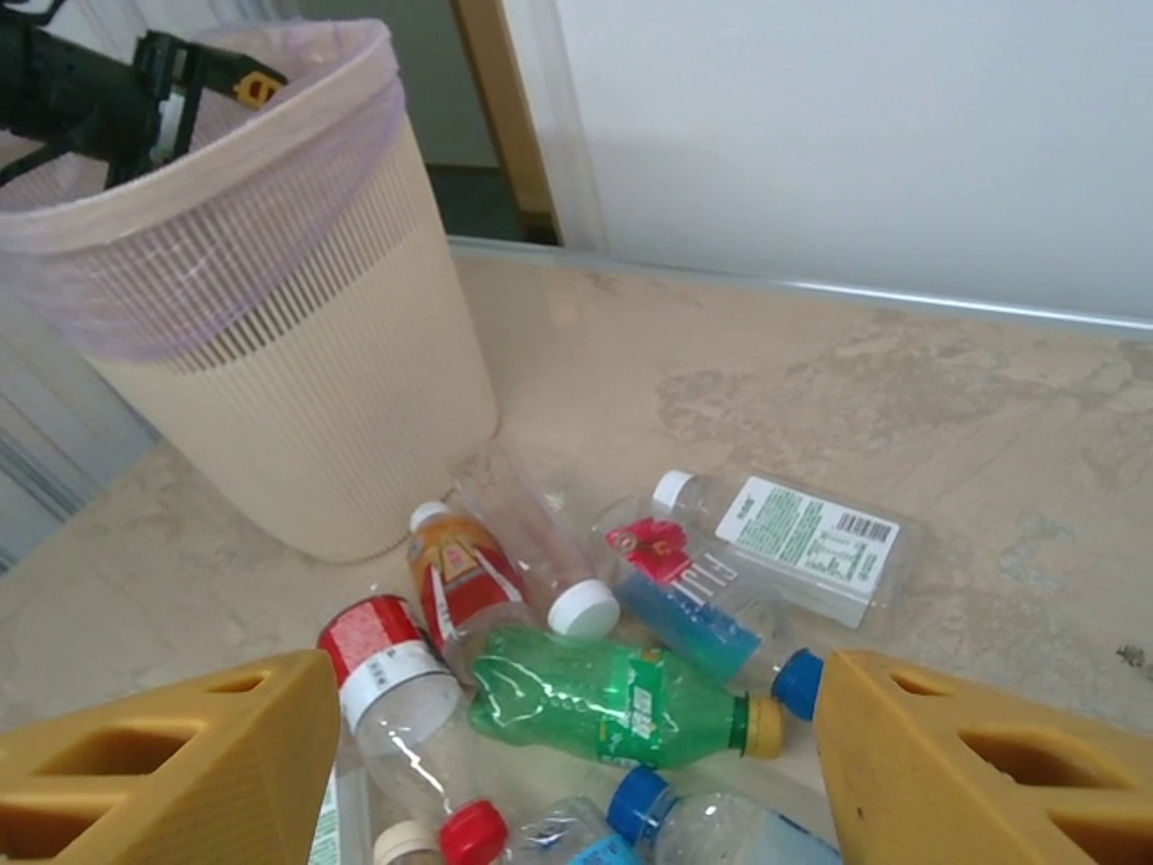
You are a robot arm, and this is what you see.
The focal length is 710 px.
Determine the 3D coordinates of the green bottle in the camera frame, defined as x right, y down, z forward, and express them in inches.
(0.8, 5.3, 13.9)
